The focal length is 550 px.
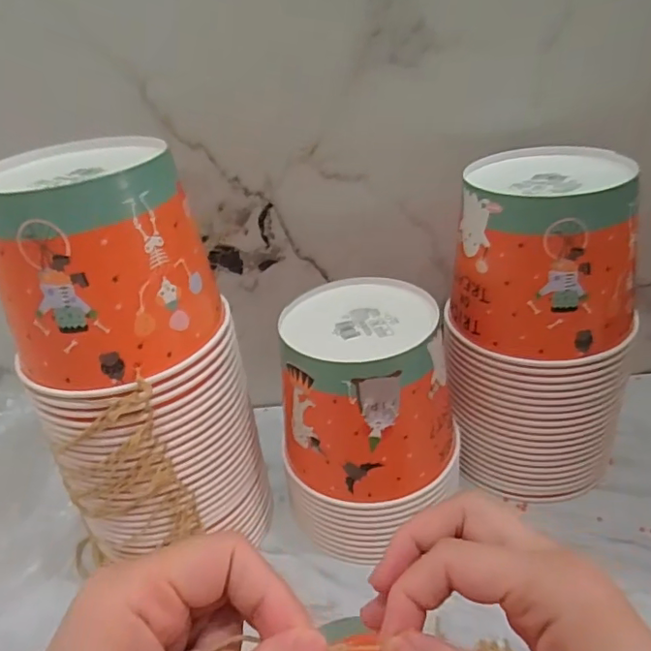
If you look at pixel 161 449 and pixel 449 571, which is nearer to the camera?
pixel 449 571

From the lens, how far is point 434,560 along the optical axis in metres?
0.214

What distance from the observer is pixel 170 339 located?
377 mm

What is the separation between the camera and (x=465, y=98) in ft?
1.654

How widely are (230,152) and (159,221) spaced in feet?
0.649

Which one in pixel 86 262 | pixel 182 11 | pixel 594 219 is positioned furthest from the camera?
pixel 182 11

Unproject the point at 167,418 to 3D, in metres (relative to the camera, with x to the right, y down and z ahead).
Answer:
(-0.114, 0.067, 0.397)

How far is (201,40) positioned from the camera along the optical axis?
48.4 cm

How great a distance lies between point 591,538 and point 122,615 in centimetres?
44.6

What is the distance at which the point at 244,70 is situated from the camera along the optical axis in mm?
495

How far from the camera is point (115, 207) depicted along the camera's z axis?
337 millimetres

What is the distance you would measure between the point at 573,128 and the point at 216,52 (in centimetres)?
33.6

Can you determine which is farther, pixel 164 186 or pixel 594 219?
pixel 594 219

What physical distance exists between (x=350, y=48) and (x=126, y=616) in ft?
1.517

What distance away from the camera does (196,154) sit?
0.527 meters

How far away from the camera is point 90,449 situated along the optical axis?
0.393 metres

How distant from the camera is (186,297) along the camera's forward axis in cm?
38.4

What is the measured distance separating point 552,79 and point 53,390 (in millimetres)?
488

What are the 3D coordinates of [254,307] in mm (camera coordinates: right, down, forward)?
(-80, -20, 618)

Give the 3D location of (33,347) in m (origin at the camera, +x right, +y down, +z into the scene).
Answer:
(-0.194, 0.014, 0.367)

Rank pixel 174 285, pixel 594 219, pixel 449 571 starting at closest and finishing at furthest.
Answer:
1. pixel 449 571
2. pixel 174 285
3. pixel 594 219

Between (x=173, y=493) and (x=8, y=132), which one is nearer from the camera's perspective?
(x=173, y=493)

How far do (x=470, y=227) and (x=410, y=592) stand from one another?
1.010 feet
